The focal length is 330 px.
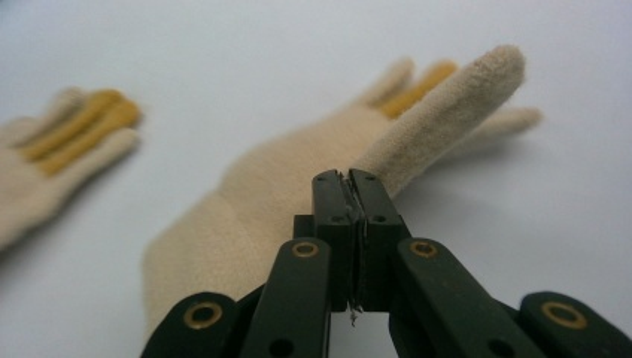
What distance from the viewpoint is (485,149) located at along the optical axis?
0.630ft

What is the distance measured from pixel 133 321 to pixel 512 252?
183mm

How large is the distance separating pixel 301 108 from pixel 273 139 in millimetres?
29

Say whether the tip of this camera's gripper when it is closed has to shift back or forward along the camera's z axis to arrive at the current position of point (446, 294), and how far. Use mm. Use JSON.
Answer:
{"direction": "back", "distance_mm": 53}

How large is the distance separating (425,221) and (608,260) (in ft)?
0.280

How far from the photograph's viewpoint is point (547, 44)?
226mm

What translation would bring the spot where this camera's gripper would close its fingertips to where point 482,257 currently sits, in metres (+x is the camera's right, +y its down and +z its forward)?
(0.074, 0.032, 0.047)

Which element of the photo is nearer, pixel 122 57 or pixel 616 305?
pixel 616 305

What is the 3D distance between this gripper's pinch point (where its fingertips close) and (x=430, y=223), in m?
0.079

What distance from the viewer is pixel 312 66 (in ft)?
0.724

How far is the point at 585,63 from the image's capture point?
21.5 centimetres

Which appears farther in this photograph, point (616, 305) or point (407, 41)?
point (407, 41)

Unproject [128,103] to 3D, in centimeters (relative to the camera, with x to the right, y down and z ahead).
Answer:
(-12.8, -5.1, 22.1)

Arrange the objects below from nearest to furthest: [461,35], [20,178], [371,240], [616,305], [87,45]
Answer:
[371,240]
[616,305]
[20,178]
[461,35]
[87,45]

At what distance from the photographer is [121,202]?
0.594ft

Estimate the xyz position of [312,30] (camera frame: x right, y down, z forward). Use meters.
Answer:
(-0.002, -0.110, 0.241)

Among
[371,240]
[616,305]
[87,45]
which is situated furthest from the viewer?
[87,45]

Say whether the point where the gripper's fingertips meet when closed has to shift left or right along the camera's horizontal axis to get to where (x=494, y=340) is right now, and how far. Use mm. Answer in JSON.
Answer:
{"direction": "right", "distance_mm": 18}

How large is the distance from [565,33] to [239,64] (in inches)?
9.17

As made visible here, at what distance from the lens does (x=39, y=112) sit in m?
0.231

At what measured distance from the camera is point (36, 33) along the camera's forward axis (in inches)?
11.16

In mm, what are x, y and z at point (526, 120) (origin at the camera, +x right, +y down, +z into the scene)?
(123, -34, 188)

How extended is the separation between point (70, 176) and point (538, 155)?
276 millimetres

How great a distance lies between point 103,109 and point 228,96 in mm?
89

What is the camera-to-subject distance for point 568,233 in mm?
162

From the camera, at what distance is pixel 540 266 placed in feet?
0.509

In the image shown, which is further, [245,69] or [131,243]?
[245,69]
